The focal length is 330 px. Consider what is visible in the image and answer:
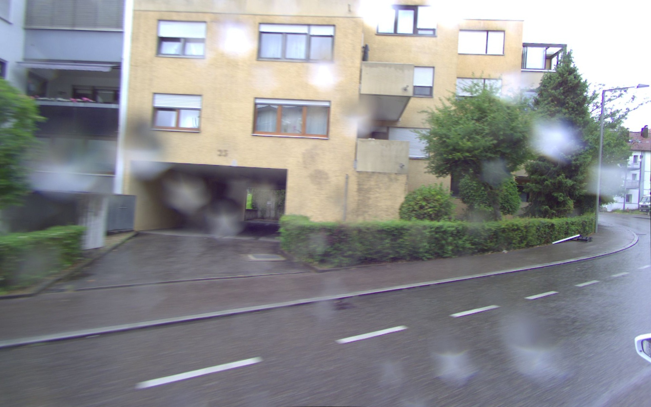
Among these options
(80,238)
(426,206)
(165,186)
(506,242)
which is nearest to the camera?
(80,238)

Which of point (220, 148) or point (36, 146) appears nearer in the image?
point (36, 146)

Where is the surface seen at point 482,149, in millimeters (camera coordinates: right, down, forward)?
(5464, -1911, 11808)

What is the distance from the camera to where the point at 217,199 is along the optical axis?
22050 millimetres

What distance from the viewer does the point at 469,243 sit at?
1004 cm

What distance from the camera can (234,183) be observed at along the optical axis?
2518 cm

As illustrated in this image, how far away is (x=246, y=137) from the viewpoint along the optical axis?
12.7 m

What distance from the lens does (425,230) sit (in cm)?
900

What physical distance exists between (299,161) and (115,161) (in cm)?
721

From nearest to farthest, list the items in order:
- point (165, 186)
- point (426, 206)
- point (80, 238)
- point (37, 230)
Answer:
1. point (37, 230)
2. point (80, 238)
3. point (426, 206)
4. point (165, 186)

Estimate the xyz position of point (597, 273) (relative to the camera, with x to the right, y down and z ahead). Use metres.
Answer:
(6.52, 1.57, 8.08)

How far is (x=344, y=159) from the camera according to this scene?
1254 centimetres

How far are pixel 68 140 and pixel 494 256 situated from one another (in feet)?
58.6

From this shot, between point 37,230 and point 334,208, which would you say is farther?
point 334,208

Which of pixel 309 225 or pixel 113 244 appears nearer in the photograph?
pixel 309 225

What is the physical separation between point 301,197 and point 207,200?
9.99 m

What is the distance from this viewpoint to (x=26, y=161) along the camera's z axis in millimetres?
6287

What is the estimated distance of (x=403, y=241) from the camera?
8783 mm

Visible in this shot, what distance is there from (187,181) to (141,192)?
4035 millimetres

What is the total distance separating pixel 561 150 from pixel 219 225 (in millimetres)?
18404

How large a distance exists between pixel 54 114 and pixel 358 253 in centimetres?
1321

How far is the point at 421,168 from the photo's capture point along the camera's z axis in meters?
15.6

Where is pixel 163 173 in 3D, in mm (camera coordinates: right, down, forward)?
(-7677, -1445, 15618)
